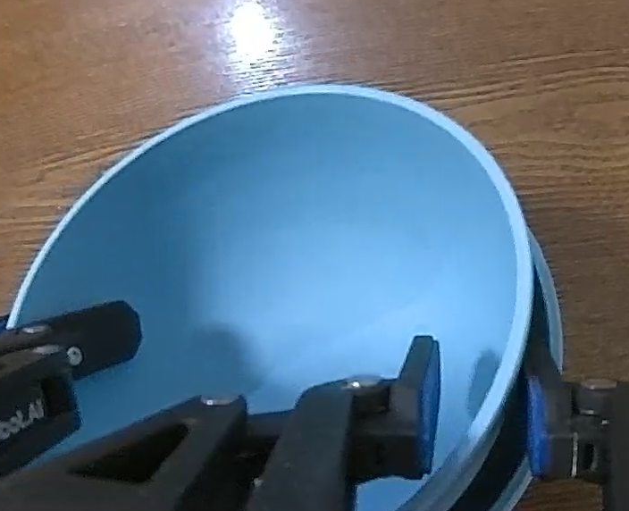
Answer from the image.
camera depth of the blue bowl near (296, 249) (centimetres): 20.5
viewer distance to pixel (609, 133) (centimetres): 28.0
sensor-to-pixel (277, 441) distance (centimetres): 9.0
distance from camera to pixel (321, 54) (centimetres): 35.2
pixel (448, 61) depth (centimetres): 32.4
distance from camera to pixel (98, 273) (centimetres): 19.2
